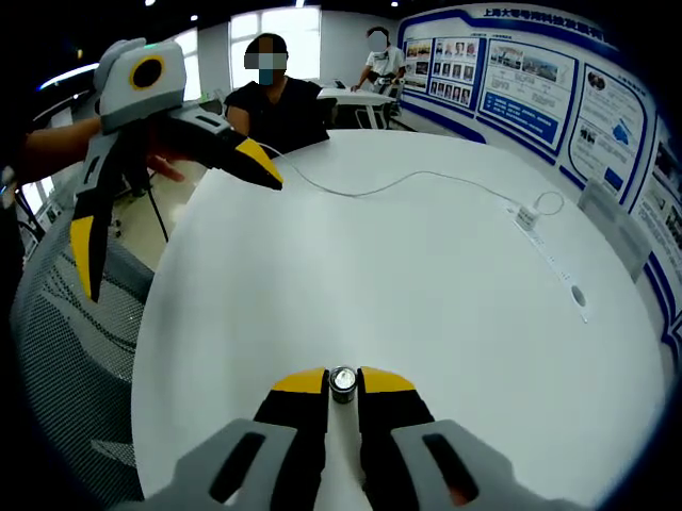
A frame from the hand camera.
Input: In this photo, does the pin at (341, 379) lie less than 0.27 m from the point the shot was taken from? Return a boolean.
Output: true
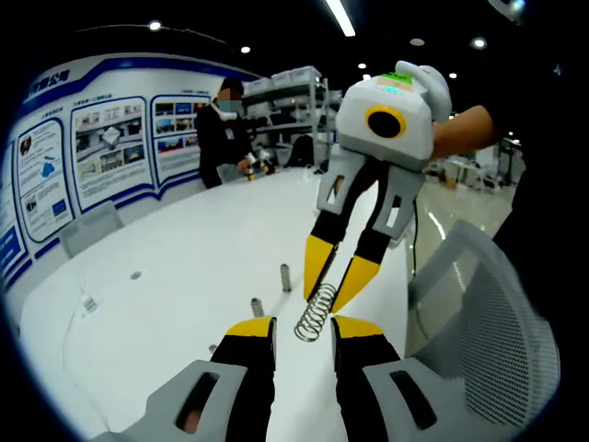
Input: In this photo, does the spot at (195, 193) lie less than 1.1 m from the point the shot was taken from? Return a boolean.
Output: false
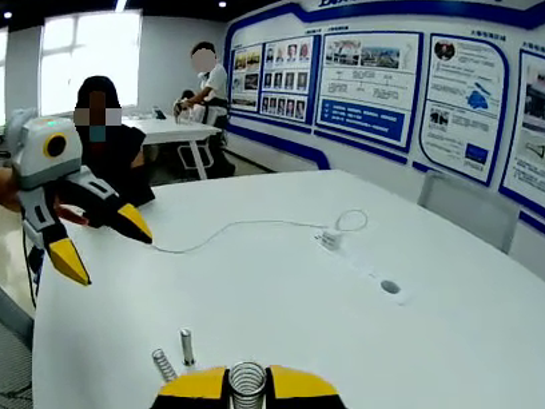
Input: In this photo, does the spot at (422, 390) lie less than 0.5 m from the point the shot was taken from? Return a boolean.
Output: true
